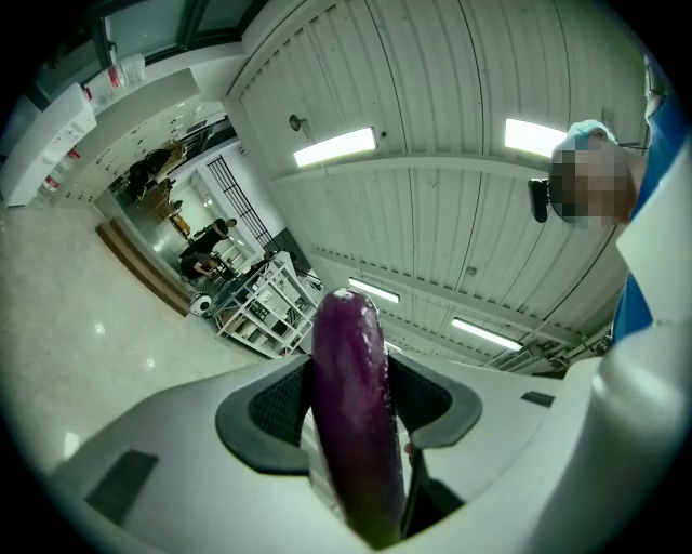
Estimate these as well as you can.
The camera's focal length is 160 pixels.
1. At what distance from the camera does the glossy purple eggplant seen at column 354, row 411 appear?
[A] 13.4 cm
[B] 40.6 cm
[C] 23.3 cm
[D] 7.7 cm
[D] 7.7 cm
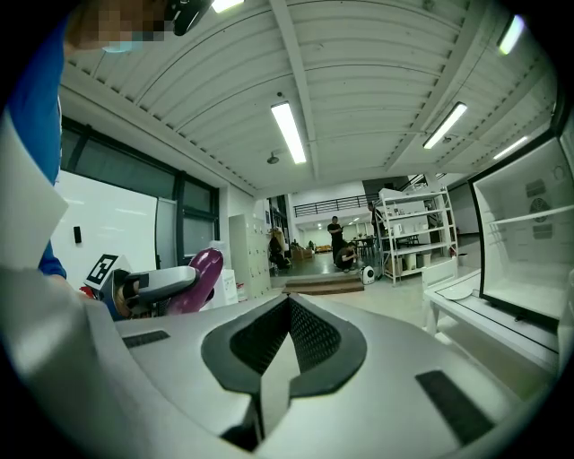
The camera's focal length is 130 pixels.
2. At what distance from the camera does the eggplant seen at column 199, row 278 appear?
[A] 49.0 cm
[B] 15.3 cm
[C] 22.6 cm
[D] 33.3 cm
[B] 15.3 cm
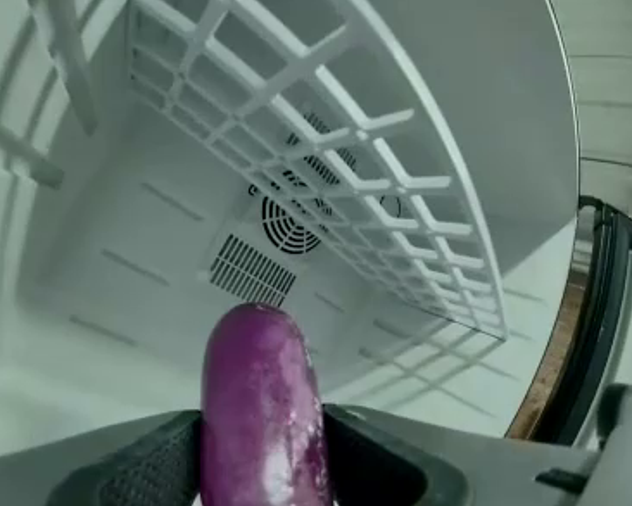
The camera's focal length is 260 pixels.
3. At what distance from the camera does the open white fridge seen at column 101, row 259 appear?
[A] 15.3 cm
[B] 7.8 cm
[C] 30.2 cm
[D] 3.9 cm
[A] 15.3 cm
